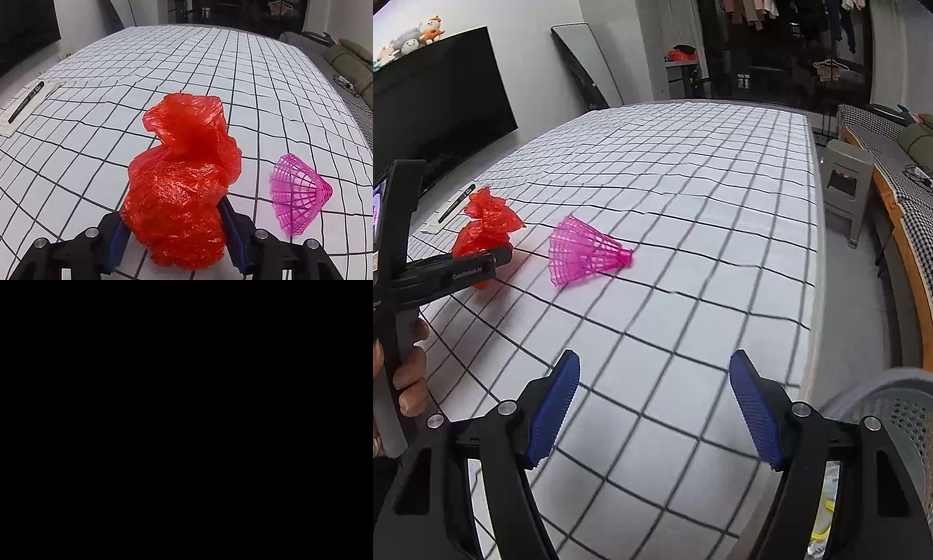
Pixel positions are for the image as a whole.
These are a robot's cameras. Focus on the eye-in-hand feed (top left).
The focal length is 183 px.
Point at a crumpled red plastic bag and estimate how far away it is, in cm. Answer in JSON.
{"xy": [179, 188], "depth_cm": 8.3}
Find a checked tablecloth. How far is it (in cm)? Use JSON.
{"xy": [87, 146], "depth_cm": 19.7}
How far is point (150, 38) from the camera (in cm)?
52.4
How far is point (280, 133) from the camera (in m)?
0.21
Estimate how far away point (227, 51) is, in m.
0.42
